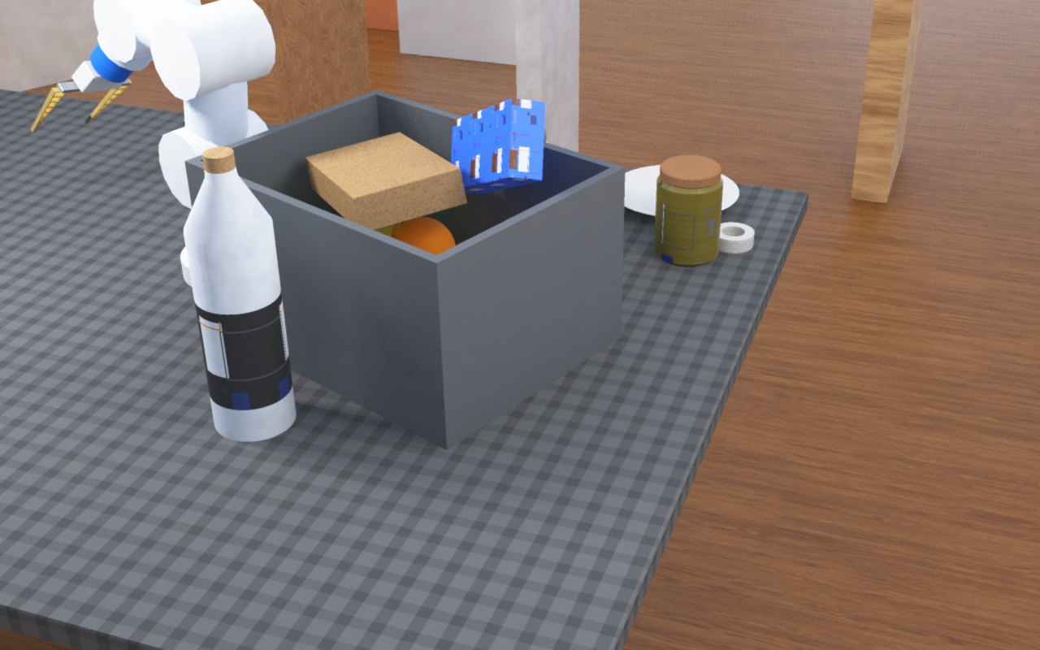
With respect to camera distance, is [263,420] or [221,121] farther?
[221,121]

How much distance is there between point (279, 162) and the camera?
158.4cm

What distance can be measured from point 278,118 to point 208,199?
5.191 feet

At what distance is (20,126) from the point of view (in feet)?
7.222

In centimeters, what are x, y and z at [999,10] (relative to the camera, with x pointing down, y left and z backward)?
(-115.3, -175.7, -480.0)

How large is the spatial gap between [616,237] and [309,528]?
0.485 metres

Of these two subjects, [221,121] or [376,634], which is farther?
[221,121]

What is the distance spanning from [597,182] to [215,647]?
62.9 cm

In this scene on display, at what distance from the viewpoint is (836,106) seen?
3.981 metres

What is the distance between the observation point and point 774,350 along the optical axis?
9.024ft

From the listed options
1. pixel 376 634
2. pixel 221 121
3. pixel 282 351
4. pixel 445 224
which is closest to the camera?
pixel 376 634

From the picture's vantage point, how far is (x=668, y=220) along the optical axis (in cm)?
169.3

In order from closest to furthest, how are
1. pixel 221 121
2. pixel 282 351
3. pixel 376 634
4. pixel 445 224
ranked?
1. pixel 376 634
2. pixel 282 351
3. pixel 221 121
4. pixel 445 224

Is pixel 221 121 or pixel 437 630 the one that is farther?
pixel 221 121

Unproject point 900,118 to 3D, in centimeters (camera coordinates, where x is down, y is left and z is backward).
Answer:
(-53.0, -97.5, -335.9)

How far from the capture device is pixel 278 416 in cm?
139.1

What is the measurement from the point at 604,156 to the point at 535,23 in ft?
3.353

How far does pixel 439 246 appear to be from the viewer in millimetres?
1535

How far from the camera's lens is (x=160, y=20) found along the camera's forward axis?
1517 millimetres

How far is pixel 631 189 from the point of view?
6.274ft

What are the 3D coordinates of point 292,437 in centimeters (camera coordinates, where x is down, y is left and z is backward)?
(12.0, 24.3, -139.6)

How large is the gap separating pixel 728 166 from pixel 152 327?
7.487 feet

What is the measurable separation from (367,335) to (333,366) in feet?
0.286
